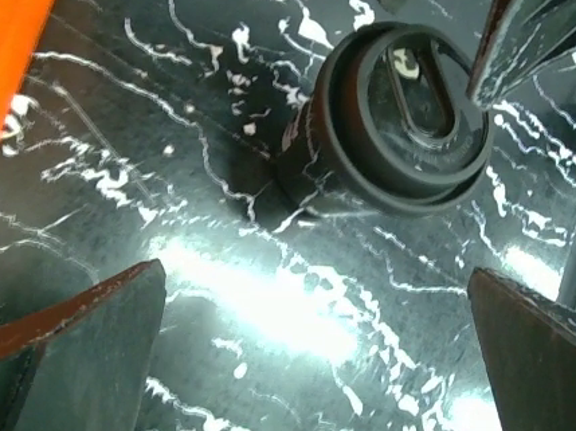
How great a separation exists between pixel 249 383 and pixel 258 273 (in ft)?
0.197

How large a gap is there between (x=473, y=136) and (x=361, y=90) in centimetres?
5.6

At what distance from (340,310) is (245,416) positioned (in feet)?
0.263

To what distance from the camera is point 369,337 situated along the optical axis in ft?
1.043

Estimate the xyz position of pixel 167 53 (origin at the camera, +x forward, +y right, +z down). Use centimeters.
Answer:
(29.7, -6.7, -9.1)

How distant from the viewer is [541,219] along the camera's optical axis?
15.05 inches

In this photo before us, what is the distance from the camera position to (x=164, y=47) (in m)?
0.297

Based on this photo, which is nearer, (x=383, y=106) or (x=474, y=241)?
(x=383, y=106)

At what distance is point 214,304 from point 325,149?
0.117m

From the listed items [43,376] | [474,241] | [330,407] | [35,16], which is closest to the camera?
[43,376]

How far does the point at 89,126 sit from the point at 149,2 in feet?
0.264

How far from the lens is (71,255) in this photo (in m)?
0.266

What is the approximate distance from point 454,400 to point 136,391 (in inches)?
10.36

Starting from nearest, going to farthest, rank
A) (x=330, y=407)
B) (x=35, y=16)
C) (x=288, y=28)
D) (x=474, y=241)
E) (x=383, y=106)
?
(x=383, y=106)
(x=35, y=16)
(x=330, y=407)
(x=288, y=28)
(x=474, y=241)

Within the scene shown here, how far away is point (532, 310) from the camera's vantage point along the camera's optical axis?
105 millimetres

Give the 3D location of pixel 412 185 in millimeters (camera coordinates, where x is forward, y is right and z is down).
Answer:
(211, 51, -12)

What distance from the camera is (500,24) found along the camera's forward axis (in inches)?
7.03

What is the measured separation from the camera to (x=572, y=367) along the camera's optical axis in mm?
87

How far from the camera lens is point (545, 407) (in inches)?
3.83

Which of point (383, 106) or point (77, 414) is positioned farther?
point (383, 106)

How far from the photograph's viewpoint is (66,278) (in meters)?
0.264

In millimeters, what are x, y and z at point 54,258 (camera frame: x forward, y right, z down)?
(263, -113, 21)
